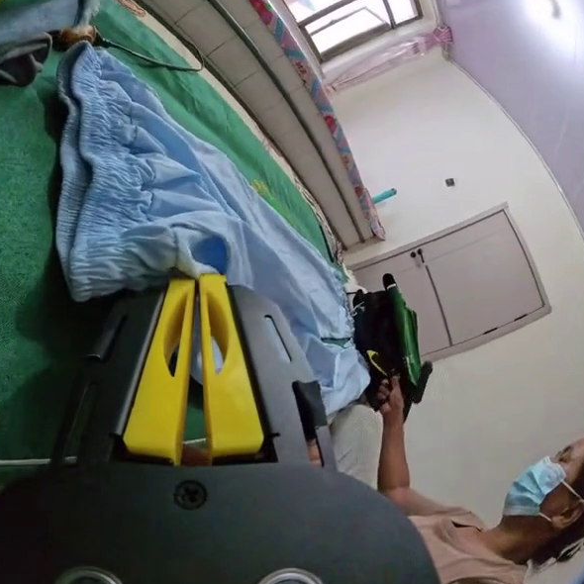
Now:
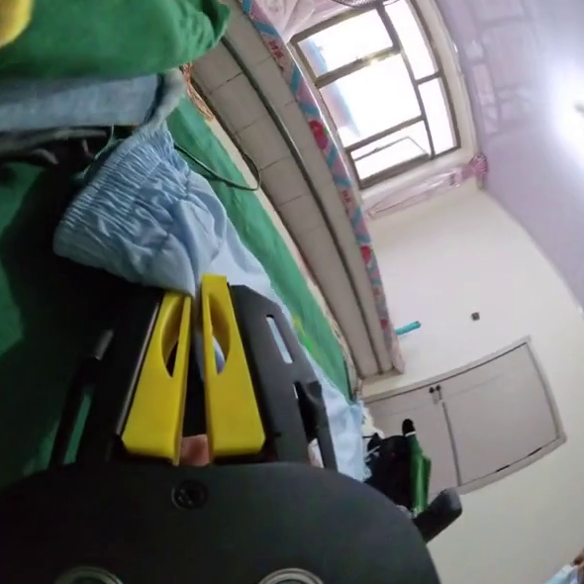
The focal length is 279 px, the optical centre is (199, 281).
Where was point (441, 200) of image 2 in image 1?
[406, 69]
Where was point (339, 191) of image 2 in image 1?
[292, 64]
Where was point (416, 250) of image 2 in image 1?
[384, 120]
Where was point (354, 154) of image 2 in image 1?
[309, 28]
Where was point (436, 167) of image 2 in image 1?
[397, 37]
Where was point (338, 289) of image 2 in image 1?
[307, 161]
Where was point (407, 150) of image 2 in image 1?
[365, 21]
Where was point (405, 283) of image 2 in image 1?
[377, 152]
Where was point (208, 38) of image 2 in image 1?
out of view
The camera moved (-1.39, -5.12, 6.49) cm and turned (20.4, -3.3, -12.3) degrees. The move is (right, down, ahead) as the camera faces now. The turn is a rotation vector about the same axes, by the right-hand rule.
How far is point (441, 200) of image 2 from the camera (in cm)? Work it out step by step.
Same point in image 1: (406, 69)
Lens distortion: too large to triangulate
Estimated depth ~ 313.1 cm
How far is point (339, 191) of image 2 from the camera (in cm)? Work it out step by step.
Same point in image 1: (292, 64)
Lens distortion: too large to triangulate
Estimated depth ~ 137.8 cm
